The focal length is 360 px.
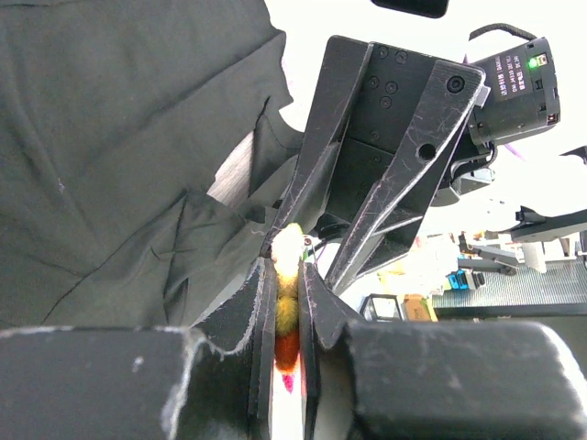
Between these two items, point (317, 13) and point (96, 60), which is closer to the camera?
point (96, 60)

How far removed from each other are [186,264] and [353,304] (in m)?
0.494

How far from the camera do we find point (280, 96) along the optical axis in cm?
60.9

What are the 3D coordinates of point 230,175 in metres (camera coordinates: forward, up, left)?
(0.466, 0.060, 0.082)

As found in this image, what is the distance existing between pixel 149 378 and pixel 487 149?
0.291 m

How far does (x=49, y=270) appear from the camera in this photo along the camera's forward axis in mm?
253

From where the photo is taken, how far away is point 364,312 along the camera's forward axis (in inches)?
31.15

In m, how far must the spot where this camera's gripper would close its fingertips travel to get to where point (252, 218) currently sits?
0.302

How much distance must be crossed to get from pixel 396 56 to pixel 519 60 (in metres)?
0.100

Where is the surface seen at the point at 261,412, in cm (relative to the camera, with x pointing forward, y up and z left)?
(7.6, -4.1, 0.7)

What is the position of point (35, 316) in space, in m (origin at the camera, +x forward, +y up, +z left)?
(0.242, -0.064, 0.176)

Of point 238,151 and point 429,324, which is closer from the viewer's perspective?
point 429,324

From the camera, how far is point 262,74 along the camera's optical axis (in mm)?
566

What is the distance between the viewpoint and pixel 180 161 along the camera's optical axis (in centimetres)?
38.4

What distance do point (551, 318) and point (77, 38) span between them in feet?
16.625

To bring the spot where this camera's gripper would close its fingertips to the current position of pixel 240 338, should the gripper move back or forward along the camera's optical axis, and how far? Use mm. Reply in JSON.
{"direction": "back", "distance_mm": 80}

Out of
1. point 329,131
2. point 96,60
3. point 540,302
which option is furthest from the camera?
point 540,302

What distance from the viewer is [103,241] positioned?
11.55 inches

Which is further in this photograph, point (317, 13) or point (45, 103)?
point (317, 13)

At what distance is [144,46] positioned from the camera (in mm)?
364

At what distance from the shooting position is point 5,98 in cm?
24.2

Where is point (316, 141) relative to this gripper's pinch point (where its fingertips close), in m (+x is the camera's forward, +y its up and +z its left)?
(0.028, 0.058, -0.014)

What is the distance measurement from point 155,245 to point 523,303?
187.00 inches

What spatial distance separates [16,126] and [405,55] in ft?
0.837

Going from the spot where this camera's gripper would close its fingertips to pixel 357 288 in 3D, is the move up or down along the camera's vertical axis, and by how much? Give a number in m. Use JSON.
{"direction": "down", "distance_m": 0.129}

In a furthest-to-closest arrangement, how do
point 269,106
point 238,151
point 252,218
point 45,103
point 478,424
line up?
point 269,106, point 238,151, point 252,218, point 45,103, point 478,424

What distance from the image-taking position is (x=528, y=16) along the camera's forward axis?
56.0 centimetres
